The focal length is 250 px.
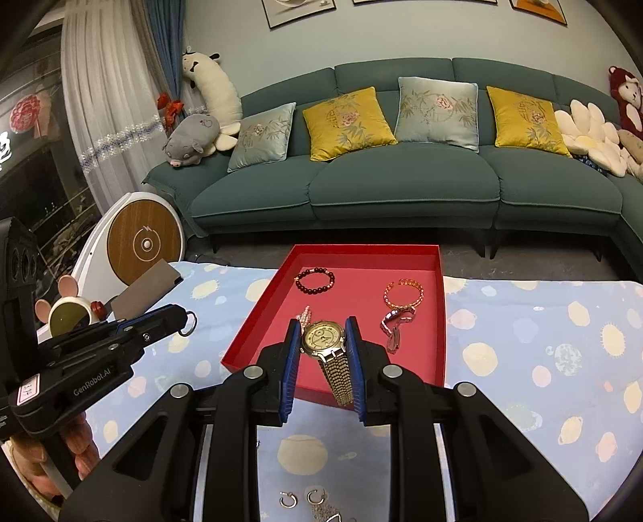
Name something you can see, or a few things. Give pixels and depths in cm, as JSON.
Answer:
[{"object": "gold watch", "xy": [324, 337], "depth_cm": 11.5}]

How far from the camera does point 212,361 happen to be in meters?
0.317

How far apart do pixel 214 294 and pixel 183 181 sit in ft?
3.368

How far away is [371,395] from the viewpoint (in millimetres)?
70

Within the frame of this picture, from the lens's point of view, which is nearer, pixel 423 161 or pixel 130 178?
pixel 423 161

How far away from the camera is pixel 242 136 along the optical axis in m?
1.305

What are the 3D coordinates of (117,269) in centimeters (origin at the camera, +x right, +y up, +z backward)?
(-93.4, -4.0, -84.7)

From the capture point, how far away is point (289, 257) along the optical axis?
1.328 feet

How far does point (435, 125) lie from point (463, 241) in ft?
1.806

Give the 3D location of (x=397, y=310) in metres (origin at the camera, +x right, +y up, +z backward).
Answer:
(0.096, -0.064, -0.301)

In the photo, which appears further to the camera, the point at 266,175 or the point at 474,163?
the point at 266,175

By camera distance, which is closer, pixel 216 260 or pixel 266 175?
pixel 266 175

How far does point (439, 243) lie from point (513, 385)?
91.9 cm

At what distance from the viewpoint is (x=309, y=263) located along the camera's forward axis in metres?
0.436

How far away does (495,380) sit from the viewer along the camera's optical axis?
20.1 centimetres

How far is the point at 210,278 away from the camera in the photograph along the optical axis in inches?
19.35

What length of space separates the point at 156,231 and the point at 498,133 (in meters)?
1.729

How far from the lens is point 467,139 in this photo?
87.6 cm
